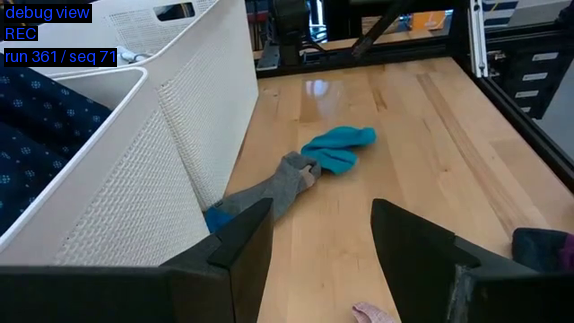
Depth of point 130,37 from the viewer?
Maybe 56.8cm.
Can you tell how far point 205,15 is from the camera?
Roughly 37.2cm.
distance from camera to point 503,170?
Estimated at 41.6cm.
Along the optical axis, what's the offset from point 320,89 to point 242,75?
-13.4cm.
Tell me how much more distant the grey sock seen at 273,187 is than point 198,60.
The grey sock seen at 273,187 is farther by 6.0cm.
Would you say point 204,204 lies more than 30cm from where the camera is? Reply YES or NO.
YES
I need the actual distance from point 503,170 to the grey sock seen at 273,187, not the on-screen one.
33.4cm or so.
